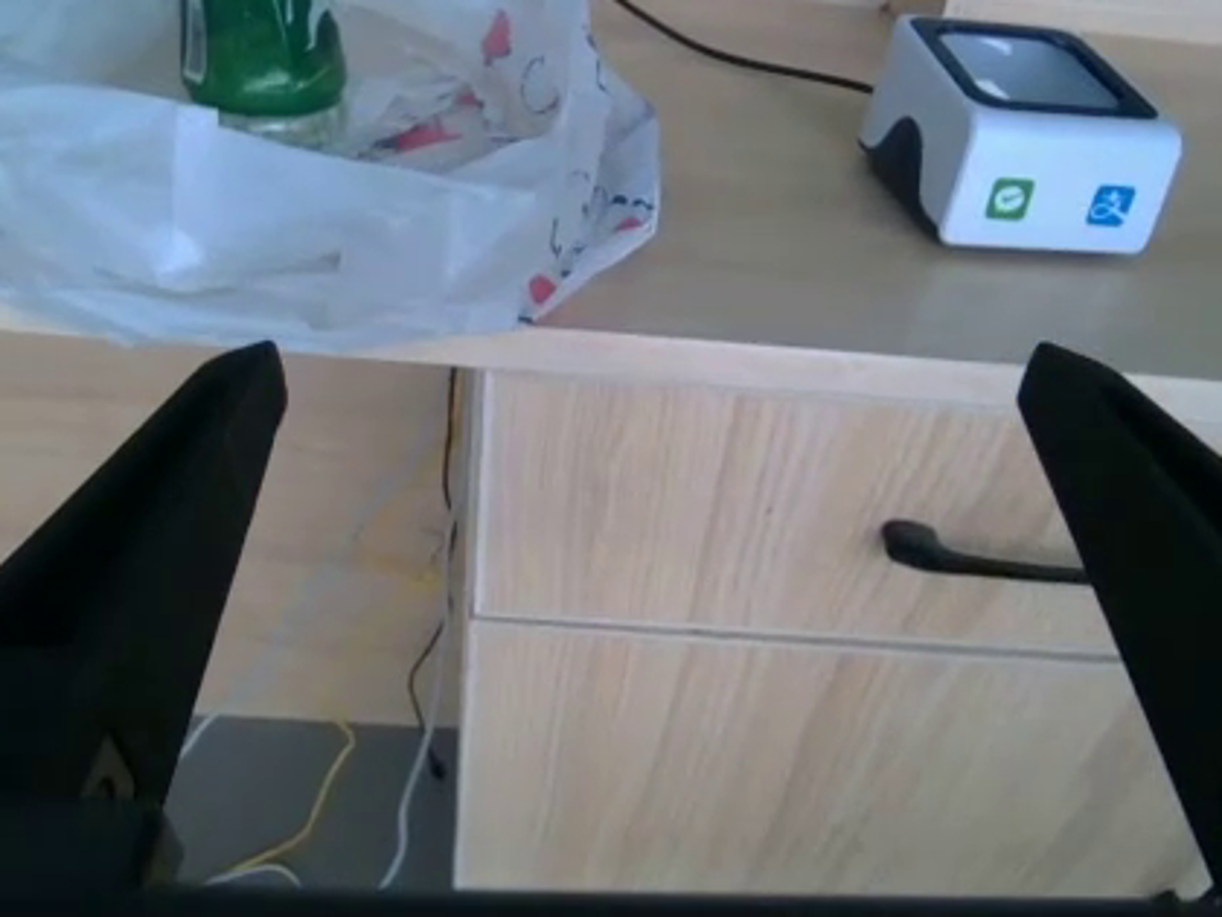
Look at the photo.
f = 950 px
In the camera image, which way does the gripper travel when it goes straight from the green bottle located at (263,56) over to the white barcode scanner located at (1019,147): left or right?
right
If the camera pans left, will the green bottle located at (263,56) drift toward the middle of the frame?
yes
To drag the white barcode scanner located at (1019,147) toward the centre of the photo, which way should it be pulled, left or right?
left
